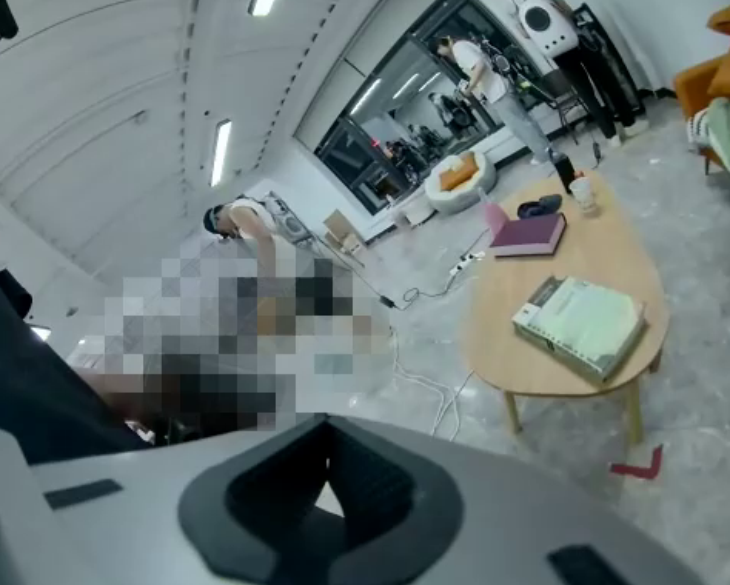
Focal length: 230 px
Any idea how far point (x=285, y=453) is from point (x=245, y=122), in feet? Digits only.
13.1
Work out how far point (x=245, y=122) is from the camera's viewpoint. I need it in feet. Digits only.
8.8
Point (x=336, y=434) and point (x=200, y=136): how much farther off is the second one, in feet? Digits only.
6.8
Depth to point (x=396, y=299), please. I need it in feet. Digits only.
7.1
